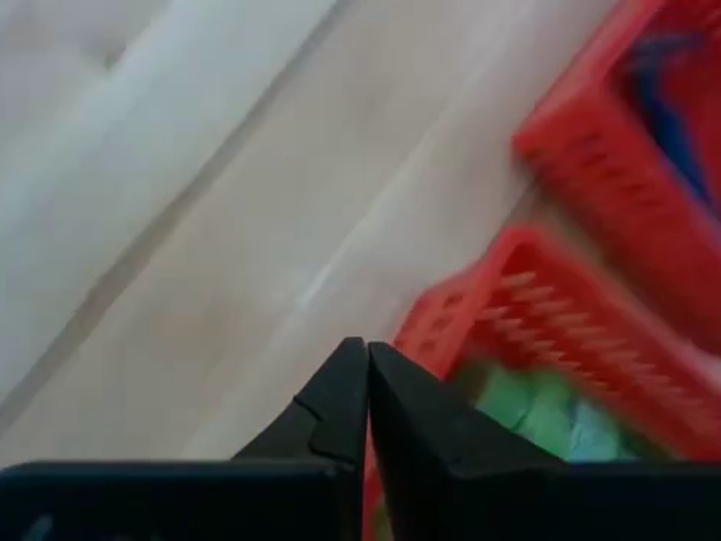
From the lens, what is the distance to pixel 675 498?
3.7 cm

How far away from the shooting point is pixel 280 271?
15.9cm

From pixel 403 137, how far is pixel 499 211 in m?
0.047

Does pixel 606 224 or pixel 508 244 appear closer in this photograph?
pixel 508 244

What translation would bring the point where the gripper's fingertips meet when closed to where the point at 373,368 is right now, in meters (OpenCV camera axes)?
(0.001, -0.002, -0.018)

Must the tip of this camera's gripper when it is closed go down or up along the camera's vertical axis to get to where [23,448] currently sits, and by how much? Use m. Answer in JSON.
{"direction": "down", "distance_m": 0.031}

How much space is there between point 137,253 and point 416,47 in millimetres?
120

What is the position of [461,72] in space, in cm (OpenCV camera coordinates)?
(3.7, -7.3, 18.2)

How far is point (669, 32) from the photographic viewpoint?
20.7cm

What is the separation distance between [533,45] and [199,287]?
0.155 m

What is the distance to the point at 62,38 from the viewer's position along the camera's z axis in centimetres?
13.5

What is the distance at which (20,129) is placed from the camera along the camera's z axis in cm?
13.1

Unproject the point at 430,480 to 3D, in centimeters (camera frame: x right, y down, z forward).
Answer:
(0.9, 2.8, 6.5)

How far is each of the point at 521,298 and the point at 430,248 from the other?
44 millimetres

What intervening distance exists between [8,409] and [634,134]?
19.6 centimetres

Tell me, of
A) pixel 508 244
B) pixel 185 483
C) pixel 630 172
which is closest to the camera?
pixel 185 483

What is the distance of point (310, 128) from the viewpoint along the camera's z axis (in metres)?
0.163

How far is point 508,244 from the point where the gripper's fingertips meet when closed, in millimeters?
50

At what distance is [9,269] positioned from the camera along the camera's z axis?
13.1cm

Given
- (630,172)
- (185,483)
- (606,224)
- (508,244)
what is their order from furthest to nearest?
1. (606,224)
2. (630,172)
3. (508,244)
4. (185,483)

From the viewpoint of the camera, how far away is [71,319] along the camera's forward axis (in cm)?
13.7

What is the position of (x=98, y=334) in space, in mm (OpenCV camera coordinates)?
(-79, 19, 139)

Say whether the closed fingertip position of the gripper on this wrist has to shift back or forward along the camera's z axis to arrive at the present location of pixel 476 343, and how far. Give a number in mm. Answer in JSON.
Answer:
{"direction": "forward", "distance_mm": 52}

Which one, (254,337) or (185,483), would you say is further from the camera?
(254,337)

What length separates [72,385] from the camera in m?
0.137

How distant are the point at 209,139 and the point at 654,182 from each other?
0.136 metres

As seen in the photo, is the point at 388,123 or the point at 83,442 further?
the point at 388,123
